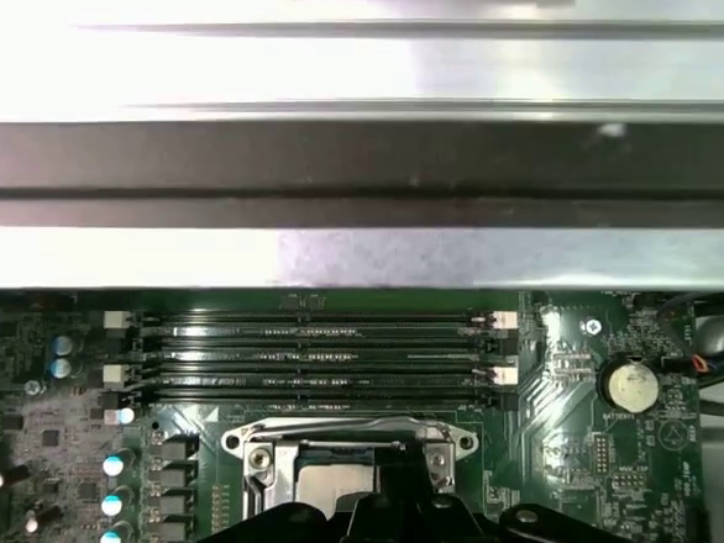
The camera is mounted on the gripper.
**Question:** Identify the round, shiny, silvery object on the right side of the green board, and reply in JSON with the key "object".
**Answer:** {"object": "coin battery"}

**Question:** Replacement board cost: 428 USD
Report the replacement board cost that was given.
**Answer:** The replacement board cost is 428 USD.

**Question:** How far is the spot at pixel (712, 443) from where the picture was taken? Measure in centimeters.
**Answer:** 20.8 centimeters

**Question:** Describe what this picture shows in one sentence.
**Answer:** A robot's dark gripper reaches over a green computer motherboard, with wide metal bars crossing the upper half of the view.

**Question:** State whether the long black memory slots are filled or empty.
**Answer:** The memory slots look empty.

